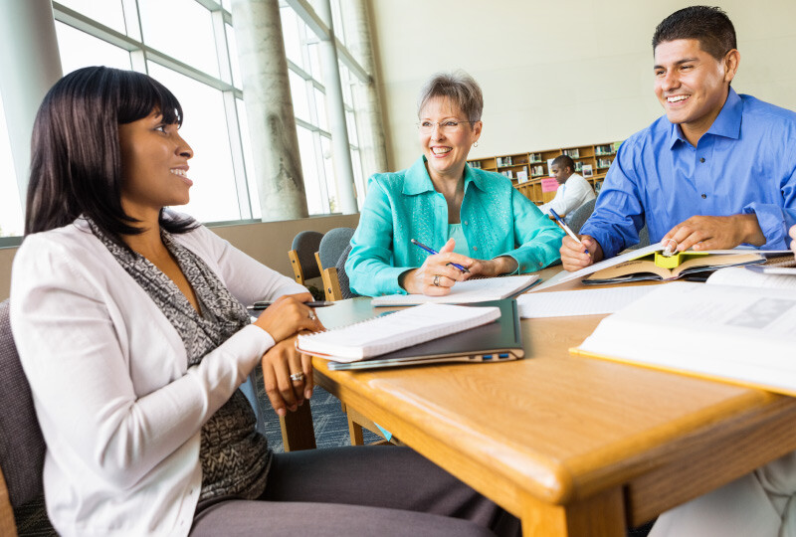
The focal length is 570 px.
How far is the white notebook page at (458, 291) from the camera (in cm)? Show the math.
Endpoints: (373, 299), (534, 284)
Physical span ≈ 38.4 cm
Span in pixels = √((534 − 373)² + (299 − 284)²) = 162 px
Distance = focal length × physical span / span in pixels = 570 × 38.4 / 162 = 135.1 cm
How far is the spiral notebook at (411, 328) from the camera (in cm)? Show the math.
Endpoints: (306, 354), (496, 307)
Physical span ≈ 29.2 cm
Span in pixels = √((496 − 306)² + (354 − 307)²) = 196 px
Distance = focal length × physical span / span in pixels = 570 × 29.2 / 196 = 84.9 cm
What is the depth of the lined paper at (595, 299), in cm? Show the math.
Endpoints: (517, 298), (655, 288)
Physical span ≈ 26.2 cm
Span in pixels = √((655 − 517)² + (298 − 288)²) = 138 px
Distance = focal length × physical span / span in pixels = 570 × 26.2 / 138 = 108.2 cm
